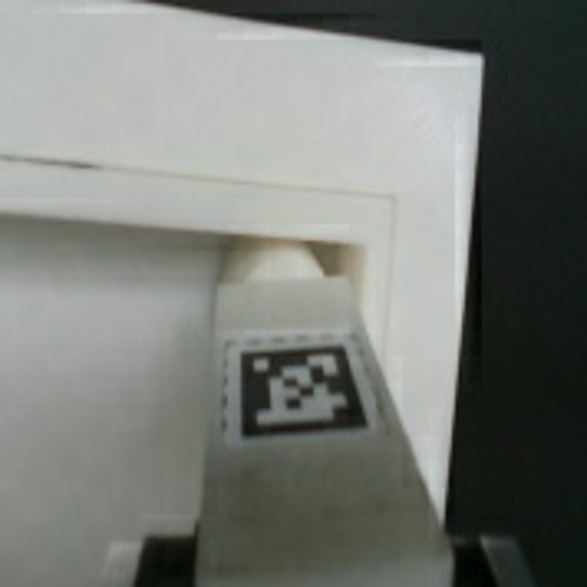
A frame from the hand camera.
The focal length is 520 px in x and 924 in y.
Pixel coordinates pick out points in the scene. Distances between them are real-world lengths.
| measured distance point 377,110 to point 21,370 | 104 millimetres. |
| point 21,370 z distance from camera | 144 millimetres. |
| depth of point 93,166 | 113 millimetres. |
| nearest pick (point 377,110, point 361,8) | Point 377,110. |
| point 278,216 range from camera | 124 millimetres. |
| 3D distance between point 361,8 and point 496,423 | 91 millimetres. |
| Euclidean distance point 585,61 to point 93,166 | 146 millimetres. |
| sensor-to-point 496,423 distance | 178 millimetres. |
